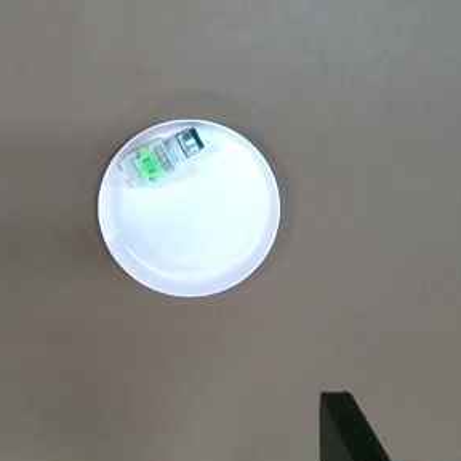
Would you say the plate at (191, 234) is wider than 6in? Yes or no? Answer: Yes
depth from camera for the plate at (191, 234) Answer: 65.0cm
